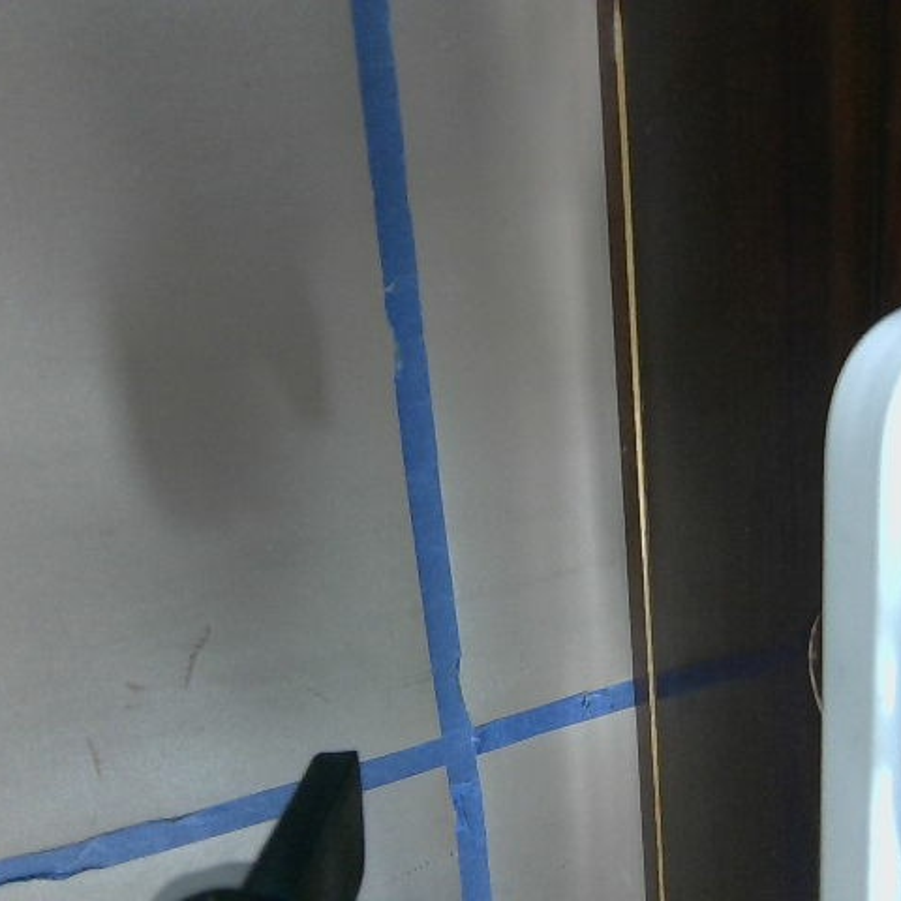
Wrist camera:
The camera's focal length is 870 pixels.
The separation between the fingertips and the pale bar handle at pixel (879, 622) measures 6 cm.
